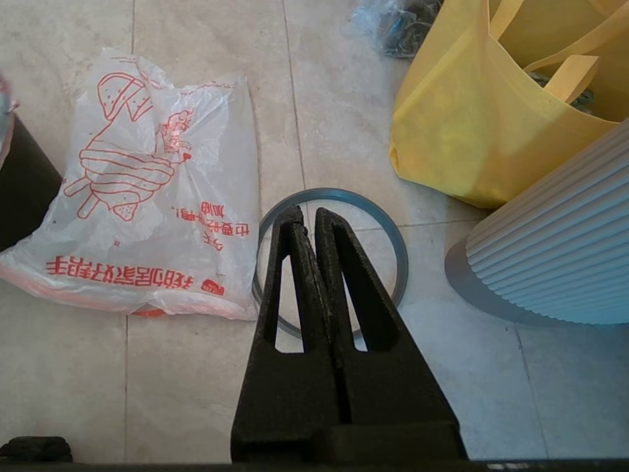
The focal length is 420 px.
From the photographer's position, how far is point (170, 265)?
62.4cm

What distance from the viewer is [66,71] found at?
76.2cm

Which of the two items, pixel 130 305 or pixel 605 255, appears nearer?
pixel 605 255

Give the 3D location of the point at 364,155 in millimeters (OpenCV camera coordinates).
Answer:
(86, -145, 765)

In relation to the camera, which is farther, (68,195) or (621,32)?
(68,195)

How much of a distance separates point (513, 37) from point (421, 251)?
0.34 meters

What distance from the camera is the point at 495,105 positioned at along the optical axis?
497 millimetres

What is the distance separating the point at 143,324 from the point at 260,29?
24.06 inches

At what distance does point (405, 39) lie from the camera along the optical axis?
78.6 cm

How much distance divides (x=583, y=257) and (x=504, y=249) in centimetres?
10.2

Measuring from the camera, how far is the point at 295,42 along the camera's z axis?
82.9cm

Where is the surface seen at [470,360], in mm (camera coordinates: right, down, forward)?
(241, 195, 676)

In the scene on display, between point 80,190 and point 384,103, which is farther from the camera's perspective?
point 384,103

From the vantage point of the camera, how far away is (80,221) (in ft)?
1.85

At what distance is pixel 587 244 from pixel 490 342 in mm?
311

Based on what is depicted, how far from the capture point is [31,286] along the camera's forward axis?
0.52m

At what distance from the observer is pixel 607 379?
2.252 ft

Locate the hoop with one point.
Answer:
(341, 193)
